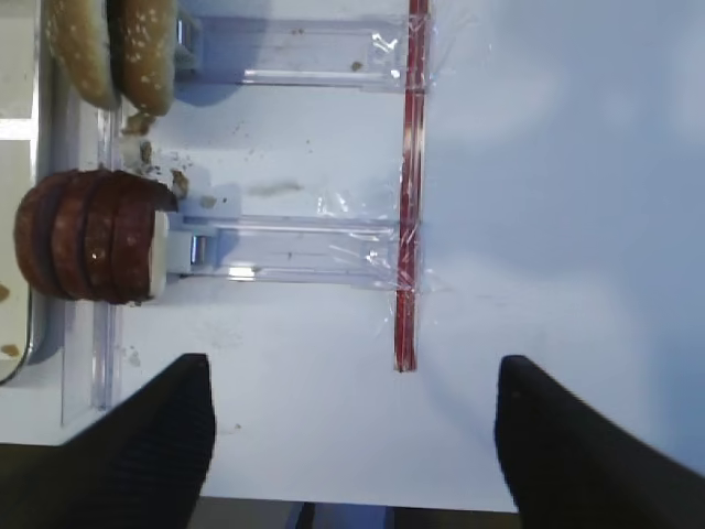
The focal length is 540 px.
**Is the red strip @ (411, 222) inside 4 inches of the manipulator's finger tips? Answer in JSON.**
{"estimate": false}

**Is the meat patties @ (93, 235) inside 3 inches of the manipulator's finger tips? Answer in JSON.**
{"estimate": false}

